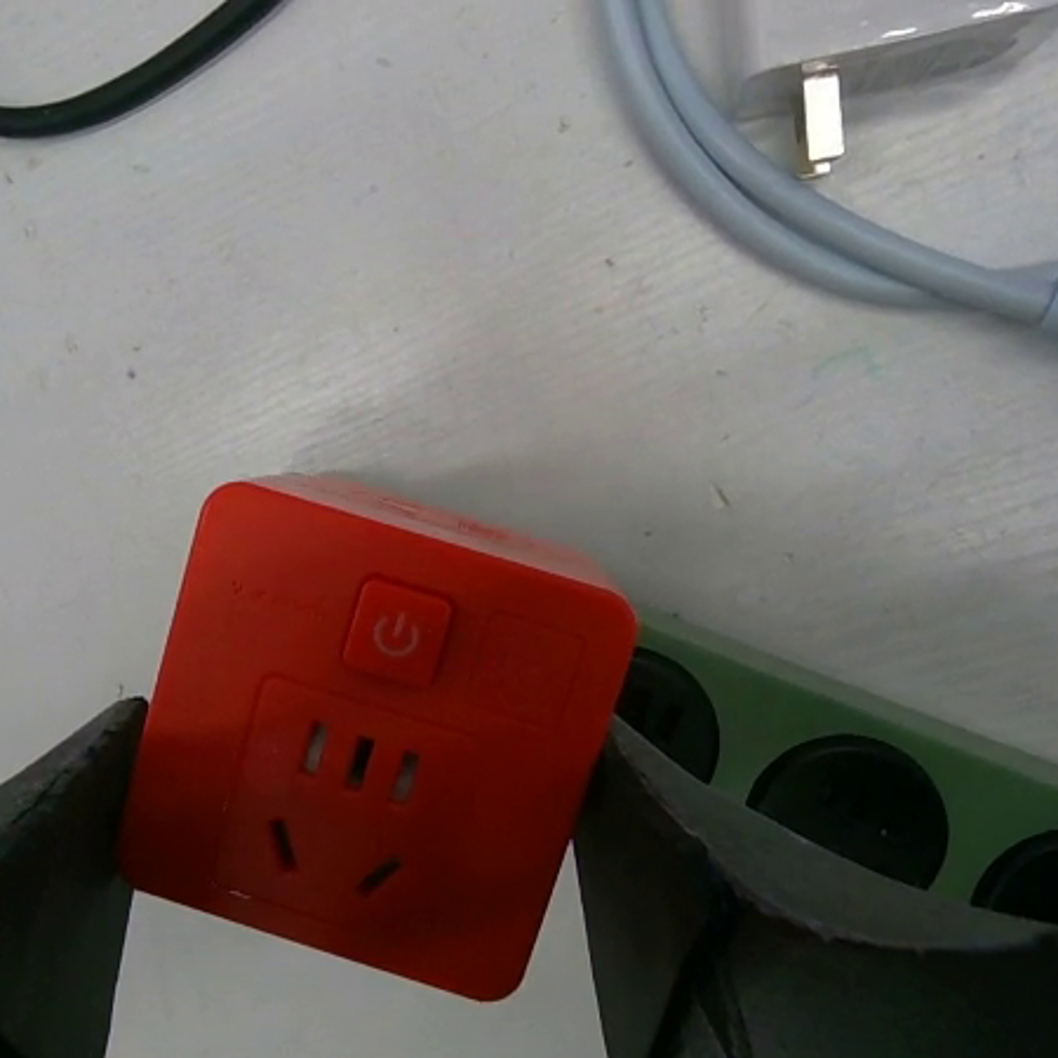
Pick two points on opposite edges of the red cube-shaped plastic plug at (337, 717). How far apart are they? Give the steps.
True size ≈ 5.7 cm
Edges: (160, 661), (584, 795)
Apparent size = √((584 − 160)² + (795 − 661)²) = 445 px
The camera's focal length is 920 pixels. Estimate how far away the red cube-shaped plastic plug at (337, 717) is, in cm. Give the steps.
Depth = focal length × true size / apparent size = 920 × 5.7 / 445 = 11.8 cm
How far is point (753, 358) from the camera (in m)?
0.20
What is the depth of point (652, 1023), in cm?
9.6
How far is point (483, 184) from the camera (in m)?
0.20
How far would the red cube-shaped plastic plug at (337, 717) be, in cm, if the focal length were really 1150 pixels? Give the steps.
Depth = focal length × true size / apparent size = 1150 × 5.7 / 445 = 14.7 cm
